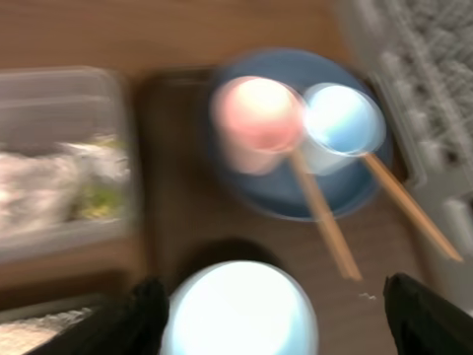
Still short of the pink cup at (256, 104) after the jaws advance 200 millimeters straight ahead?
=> yes
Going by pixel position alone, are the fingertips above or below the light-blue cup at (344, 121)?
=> below
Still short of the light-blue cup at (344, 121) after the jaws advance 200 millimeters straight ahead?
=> yes
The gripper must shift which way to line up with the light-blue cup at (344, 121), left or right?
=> right
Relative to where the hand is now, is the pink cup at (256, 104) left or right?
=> left
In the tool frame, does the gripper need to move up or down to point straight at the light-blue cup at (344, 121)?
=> down
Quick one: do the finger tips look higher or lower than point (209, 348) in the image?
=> higher
